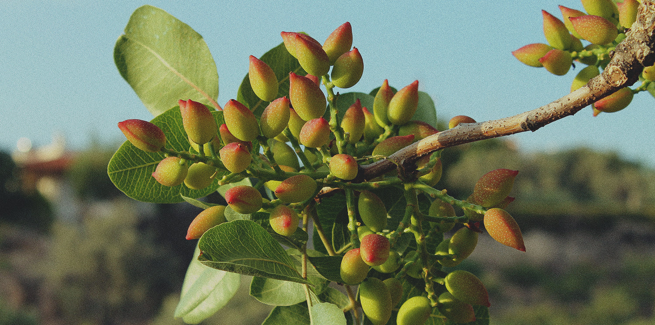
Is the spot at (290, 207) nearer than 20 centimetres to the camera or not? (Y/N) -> N
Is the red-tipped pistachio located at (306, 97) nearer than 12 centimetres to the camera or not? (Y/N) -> N
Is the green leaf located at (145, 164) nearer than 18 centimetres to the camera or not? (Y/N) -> N
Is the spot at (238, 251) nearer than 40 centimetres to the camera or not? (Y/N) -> Y
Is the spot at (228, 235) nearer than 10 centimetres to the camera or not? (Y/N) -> N
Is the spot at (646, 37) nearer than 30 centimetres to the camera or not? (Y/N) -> Y
